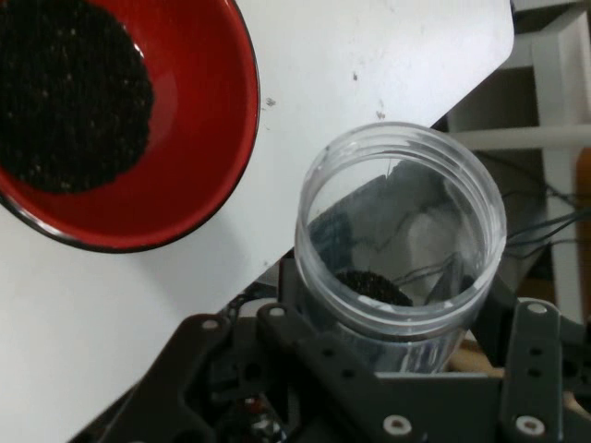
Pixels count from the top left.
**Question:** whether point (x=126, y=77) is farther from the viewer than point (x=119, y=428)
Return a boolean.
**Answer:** true

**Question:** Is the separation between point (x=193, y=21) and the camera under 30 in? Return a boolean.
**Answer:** true

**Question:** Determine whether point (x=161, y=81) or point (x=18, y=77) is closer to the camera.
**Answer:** point (x=18, y=77)

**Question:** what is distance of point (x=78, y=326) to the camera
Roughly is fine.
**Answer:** roughly 12 in

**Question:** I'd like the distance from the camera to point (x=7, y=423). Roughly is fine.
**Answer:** roughly 11 in

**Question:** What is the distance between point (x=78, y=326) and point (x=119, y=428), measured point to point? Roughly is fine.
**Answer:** roughly 9 in

